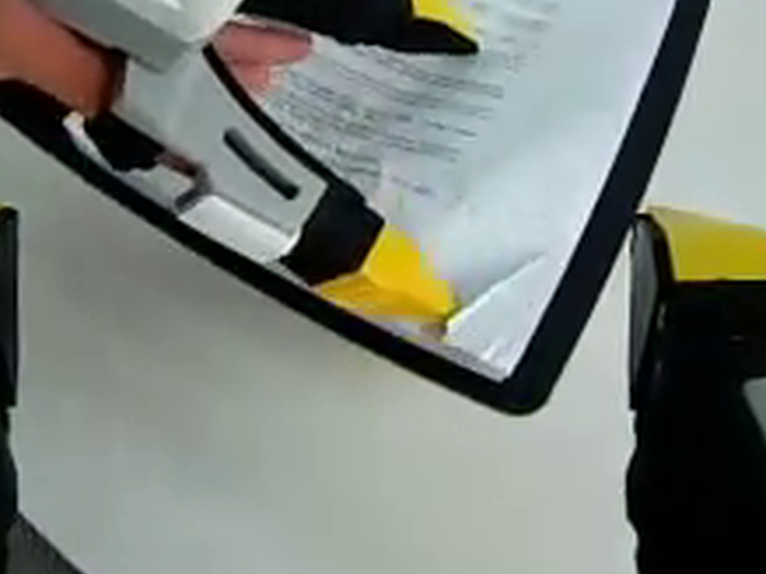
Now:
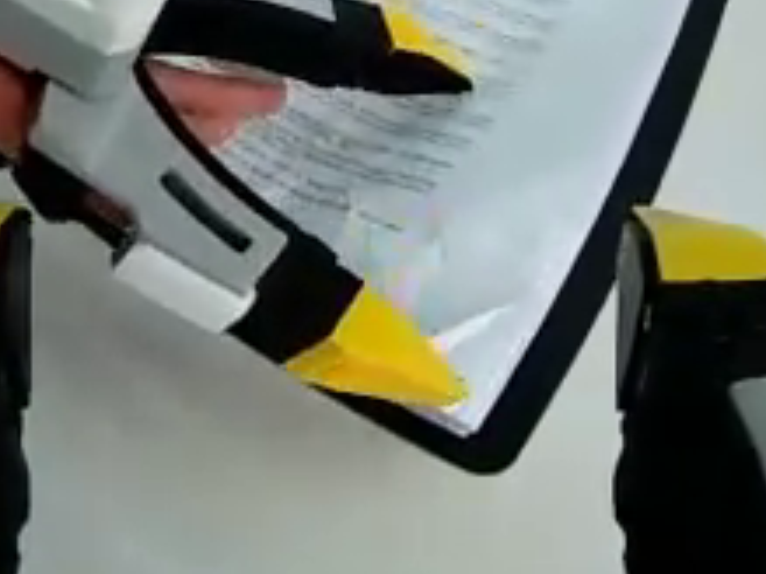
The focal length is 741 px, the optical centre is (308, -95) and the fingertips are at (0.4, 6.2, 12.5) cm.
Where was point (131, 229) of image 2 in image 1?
[196, 180]
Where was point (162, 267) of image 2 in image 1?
[222, 212]
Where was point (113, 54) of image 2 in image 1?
[193, 41]
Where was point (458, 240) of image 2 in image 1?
[484, 199]
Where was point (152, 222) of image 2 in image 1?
[215, 174]
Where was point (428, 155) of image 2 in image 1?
[449, 124]
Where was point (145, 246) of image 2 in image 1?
[208, 195]
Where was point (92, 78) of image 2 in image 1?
[172, 59]
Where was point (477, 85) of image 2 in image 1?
[490, 57]
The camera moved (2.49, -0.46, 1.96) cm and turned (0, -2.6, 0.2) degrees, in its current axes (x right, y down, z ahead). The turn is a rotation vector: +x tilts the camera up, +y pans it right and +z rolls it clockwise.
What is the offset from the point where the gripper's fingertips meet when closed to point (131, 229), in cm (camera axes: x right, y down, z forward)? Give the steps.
Match in image 1: (196, 180)
Lens distortion: too large to triangulate
Depth by eye ≈ 15.6 cm
Right of the camera ≈ -4.1 cm
Down from the camera ≈ 7.5 cm
From the fingertips = (right, down, depth) - fingertips = (-4.1, 7.5, 15.6) - (0.4, 6.2, 12.5) = (-4.5, 1.3, 3.1) cm
Would closing now pinch that exact spot? no
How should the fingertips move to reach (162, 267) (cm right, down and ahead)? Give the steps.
Match in image 1: (222, 212)
Lens distortion: too large to triangulate
Depth by eye ≈ 15.3 cm
Right of the camera ≈ -3.3 cm
Down from the camera ≈ 8.3 cm
From the fingertips = (right, down, depth) - fingertips = (-3.3, 8.3, 15.3) - (0.4, 6.2, 12.5) = (-3.7, 2.1, 2.8) cm
Would closing now pinch that exact spot? no
